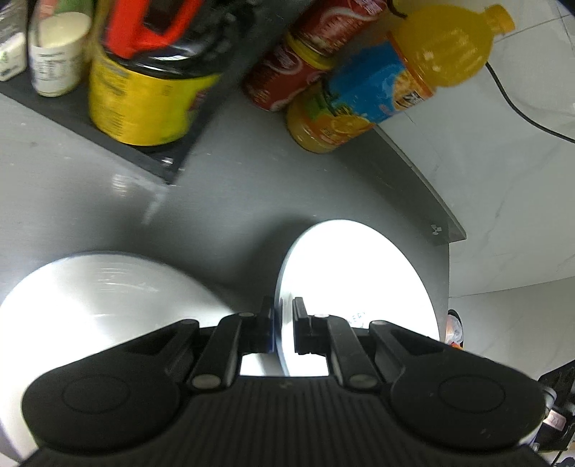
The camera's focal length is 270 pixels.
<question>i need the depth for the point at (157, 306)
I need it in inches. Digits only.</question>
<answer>6.5</answer>
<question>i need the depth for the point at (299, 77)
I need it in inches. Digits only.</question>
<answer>9.2</answer>
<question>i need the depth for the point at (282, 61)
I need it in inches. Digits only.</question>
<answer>8.7</answer>
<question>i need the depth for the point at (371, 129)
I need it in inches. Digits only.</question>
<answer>13.4</answer>
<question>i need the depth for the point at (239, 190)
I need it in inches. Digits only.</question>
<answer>9.8</answer>
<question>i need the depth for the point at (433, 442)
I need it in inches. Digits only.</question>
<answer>1.4</answer>
